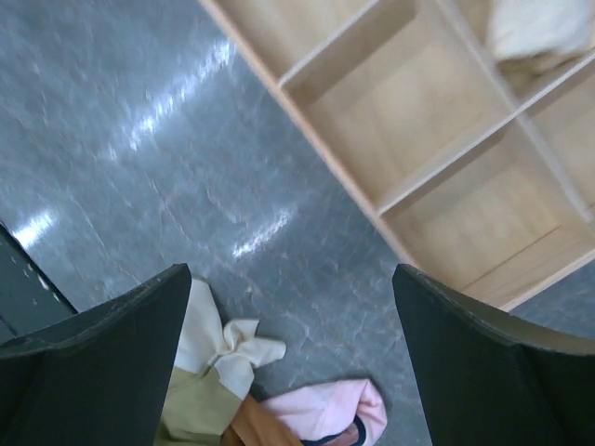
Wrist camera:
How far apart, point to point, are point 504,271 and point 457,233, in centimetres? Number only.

4.6

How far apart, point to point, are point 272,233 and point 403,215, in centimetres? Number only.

10.8

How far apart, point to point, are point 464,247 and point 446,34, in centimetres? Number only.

16.0

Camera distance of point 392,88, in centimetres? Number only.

27.3

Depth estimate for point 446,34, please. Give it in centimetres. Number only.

23.8

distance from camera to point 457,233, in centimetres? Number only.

29.3

